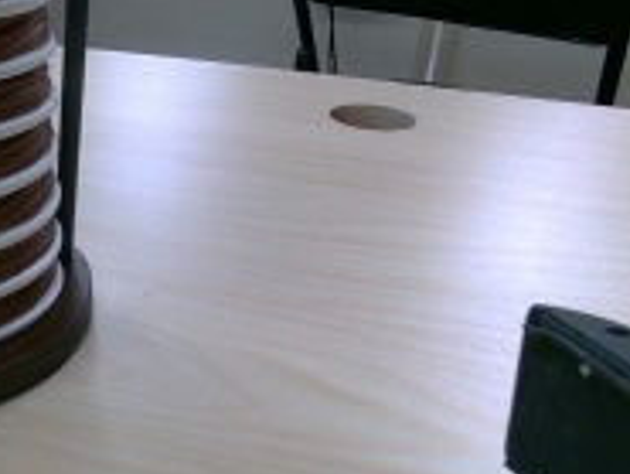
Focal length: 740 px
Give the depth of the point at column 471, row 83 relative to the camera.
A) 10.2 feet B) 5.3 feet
B)
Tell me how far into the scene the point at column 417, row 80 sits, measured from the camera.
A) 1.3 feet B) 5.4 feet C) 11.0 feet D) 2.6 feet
B)
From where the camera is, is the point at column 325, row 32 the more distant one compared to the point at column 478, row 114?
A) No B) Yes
B)
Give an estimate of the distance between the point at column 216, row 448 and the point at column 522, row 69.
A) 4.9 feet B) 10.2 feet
A)
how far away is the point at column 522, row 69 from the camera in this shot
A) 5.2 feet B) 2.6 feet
A)
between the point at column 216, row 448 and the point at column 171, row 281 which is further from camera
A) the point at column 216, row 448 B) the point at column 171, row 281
B)
